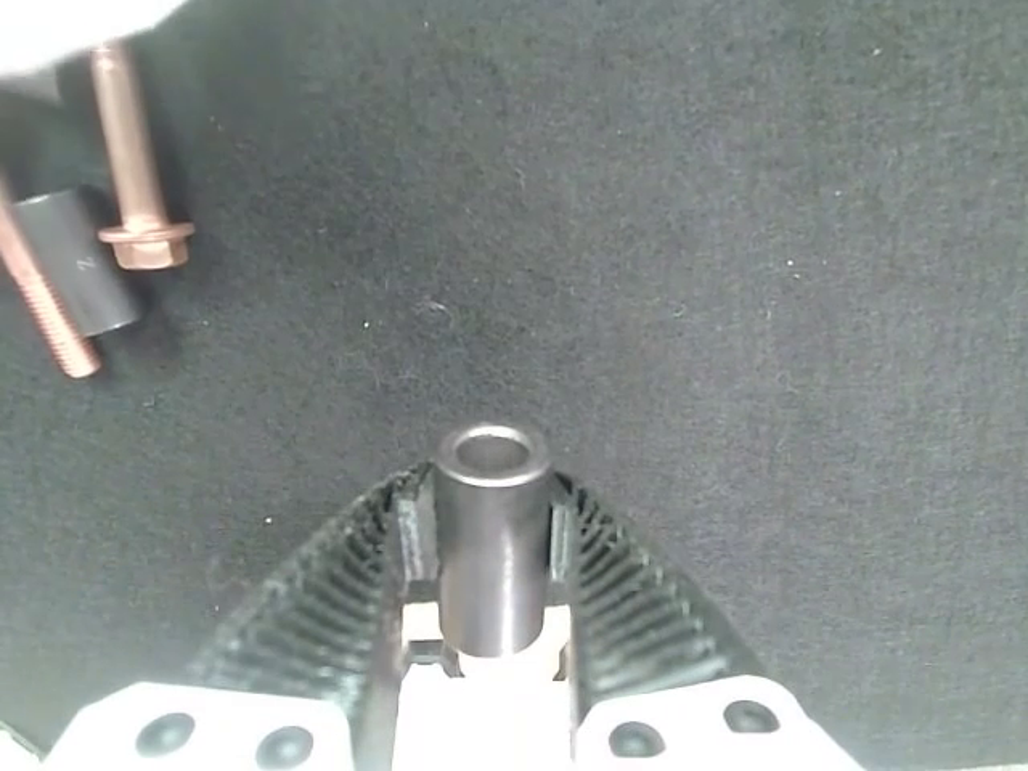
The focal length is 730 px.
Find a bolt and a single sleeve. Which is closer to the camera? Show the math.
Bolt: at (130, 145), depth ≈ 17.5 cm
Single sleeve: at (495, 562), depth ≈ 11.9 cm
Compare the depths: 11.9 < 17.5
Closer to the camera: single sleeve
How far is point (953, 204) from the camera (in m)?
0.174
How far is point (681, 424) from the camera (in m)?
0.205
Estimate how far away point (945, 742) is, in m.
0.246
